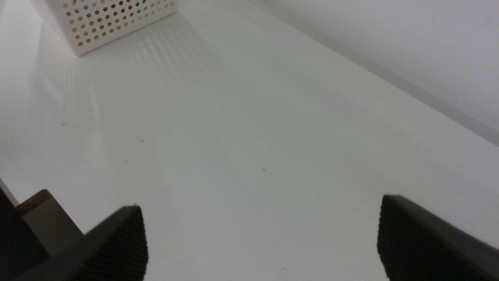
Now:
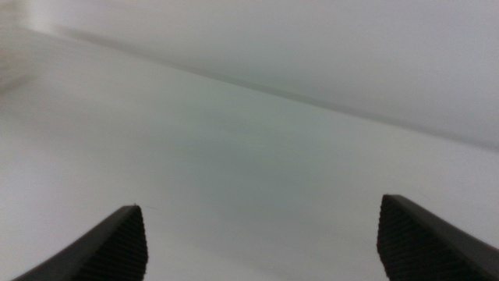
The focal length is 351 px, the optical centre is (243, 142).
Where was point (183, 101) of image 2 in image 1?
[308, 77]
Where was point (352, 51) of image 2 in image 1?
[493, 67]
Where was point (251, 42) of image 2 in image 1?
[389, 27]
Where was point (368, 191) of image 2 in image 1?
[456, 214]
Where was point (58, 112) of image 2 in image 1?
[205, 66]
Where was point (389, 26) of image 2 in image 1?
out of view
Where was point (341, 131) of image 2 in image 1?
[451, 145]
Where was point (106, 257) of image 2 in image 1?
on the gripper
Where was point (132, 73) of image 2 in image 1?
[268, 37]
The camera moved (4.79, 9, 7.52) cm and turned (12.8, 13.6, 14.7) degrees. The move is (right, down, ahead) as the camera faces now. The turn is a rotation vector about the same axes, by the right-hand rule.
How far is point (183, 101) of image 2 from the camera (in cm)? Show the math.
Match in image 1: (308, 77)
Lens distortion: small
Corrected for the turn = (308, 77) rotated by (-12.8, -13.6, -14.7) degrees = (216, 153)
Shift in y = 153 − 101 = 52 px
Pixels from centre = 153 − 142 = 11 px
Depth = (focal length × move down − pixels from centre × move ahead) / shift = (351 × 9 − 11 × 7.52) / 52 = (3159 − 82.72) / 52 = 3076.28 / 52 = 59.2 cm
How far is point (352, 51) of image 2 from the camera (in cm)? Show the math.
Match in image 1: (493, 67)
Lens distortion: small
Corrected for the turn = (493, 67) rotated by (-12.8, -13.6, -14.7) degrees = (365, 108)
Shift in y = 108 − 51 = 57 px
Pixels from centre = 108 − 142 = -34 px
Depth = (focal length × move down − pixels from centre × move ahead) / shift = (351 × 9 − (-34) × 7.52) / 57 = (3159 − (-255.68)) / 57 = 3414.68 / 57 = 59.9 cm
